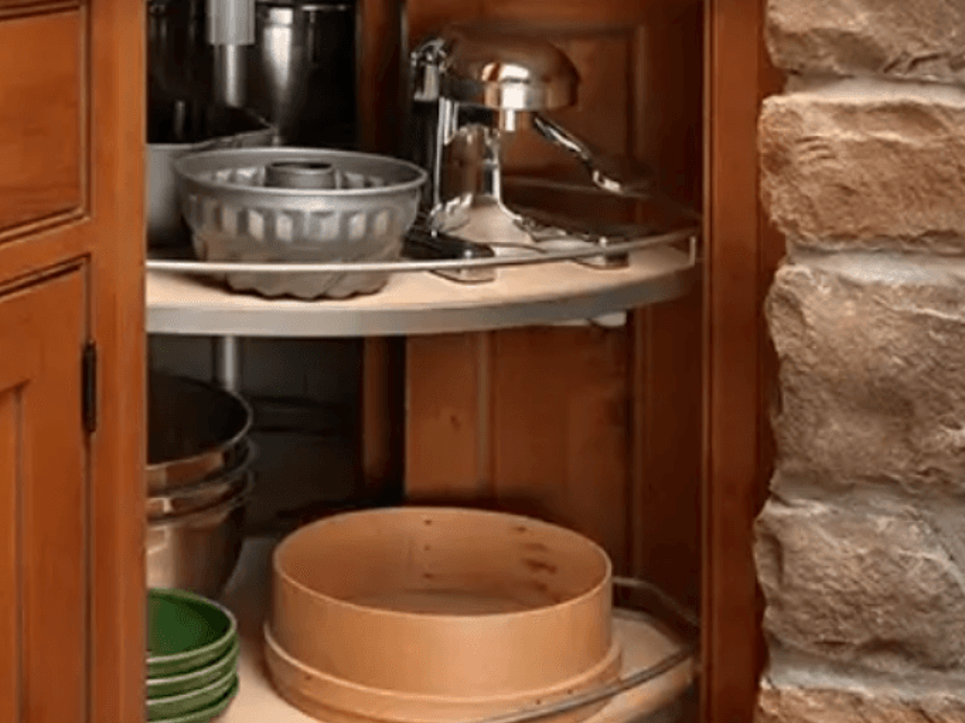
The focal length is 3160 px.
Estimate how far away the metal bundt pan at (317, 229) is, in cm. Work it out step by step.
Endpoints: (179, 204), (417, 216)
True size ≈ 17.2 cm
Apparent size = √((417 − 179)² + (216 − 204)²) = 238 px
Depth = focal length × true size ÷ apparent size = 3160 × 17.2 ÷ 238 = 228.4 cm
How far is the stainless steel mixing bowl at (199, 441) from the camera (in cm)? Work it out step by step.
Endpoints: (153, 371), (153, 496)
True size ≈ 10.3 cm
Apparent size = 496 − 371 = 125 px
Depth = focal length × true size ÷ apparent size = 3160 × 10.3 ÷ 125 = 260.4 cm
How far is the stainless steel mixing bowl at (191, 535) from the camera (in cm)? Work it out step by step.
Endpoints: (220, 482), (219, 595)
True size ≈ 8.8 cm
Apparent size = √((220 − 219)² + (595 − 482)²) = 113 px
Depth = focal length × true size ÷ apparent size = 3160 × 8.8 ÷ 113 = 246.1 cm
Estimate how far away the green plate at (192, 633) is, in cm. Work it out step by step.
Endpoints: (147, 634), (237, 634)
True size ≈ 7.0 cm
Apparent size = 237 − 147 = 90 px
Depth = focal length × true size ÷ apparent size = 3160 × 7.0 ÷ 90 = 245.8 cm
